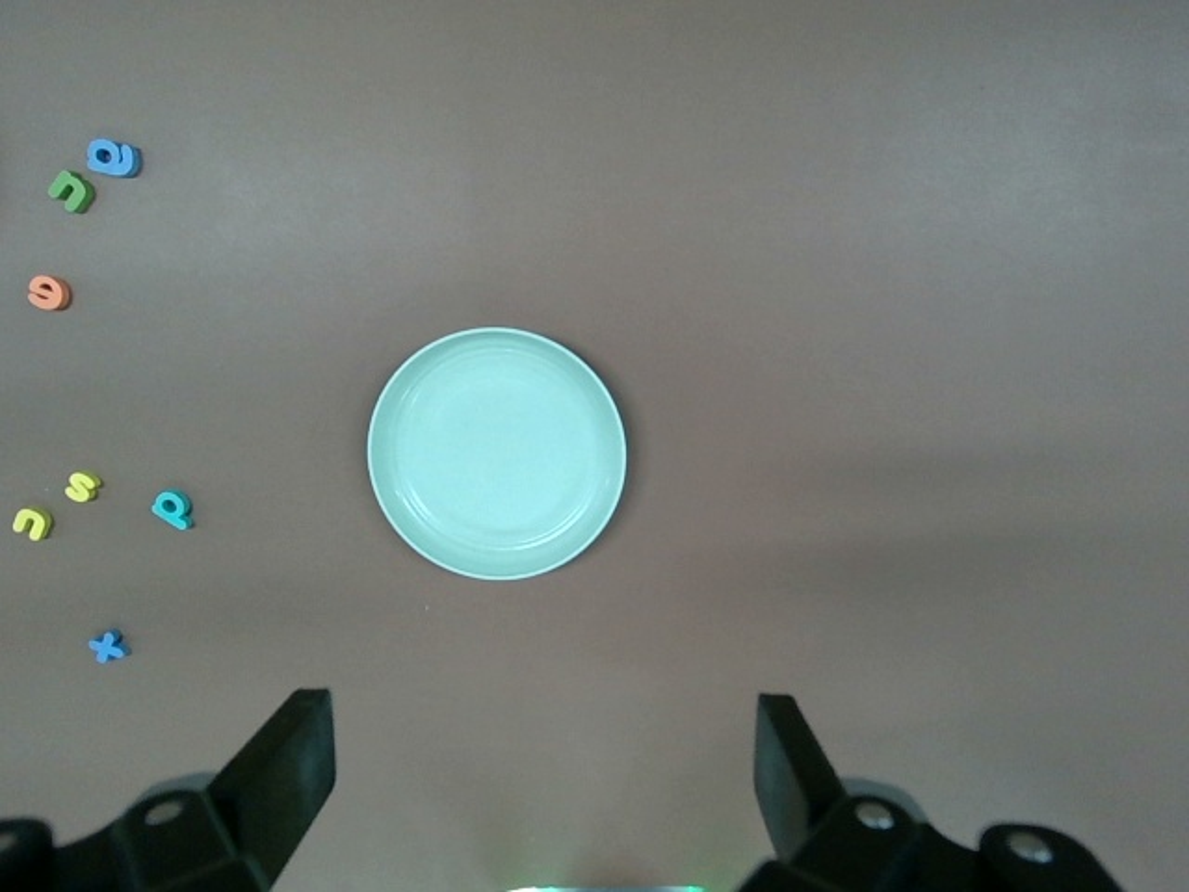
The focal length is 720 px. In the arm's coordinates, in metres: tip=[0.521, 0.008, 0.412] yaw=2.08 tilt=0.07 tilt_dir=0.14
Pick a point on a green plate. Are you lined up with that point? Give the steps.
Green plate: pixel (496, 452)
Spot straight below the gripper: (592, 433)
Offset right in the image ≈ -0.077 m
Offset up in the image ≈ -0.015 m
Image right, in the arm's axes = (cos(yaw), sin(yaw)) = (cos(2.08), sin(2.08)) = (-0.487, 0.873)
Image up, in the arm's axes = (-sin(yaw), cos(yaw)) = (-0.873, -0.487)
Move = offset right × image right + offset up × image up = -0.077 × (-0.487, 0.873) + (-0.015) × (-0.873, -0.487) = (0.051, -0.060) m
Target = tip + move = (0.521, 0.008) + (0.051, -0.060) = (0.572, -0.052) m
Length of the move = √(0.051² + (-0.060)²) = 0.079 m
Lined up (within 0.02 m)? 0.079 ≥ 0.02, so no
